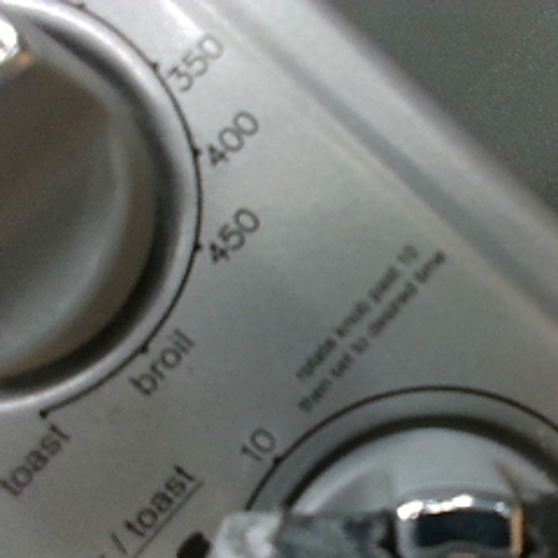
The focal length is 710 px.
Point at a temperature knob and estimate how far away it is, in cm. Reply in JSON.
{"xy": [59, 210], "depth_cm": 6.3}
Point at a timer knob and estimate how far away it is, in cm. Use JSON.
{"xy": [445, 461], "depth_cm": 7.1}
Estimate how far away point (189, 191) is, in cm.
7.1
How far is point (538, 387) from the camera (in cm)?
7.5
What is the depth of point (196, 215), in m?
0.07
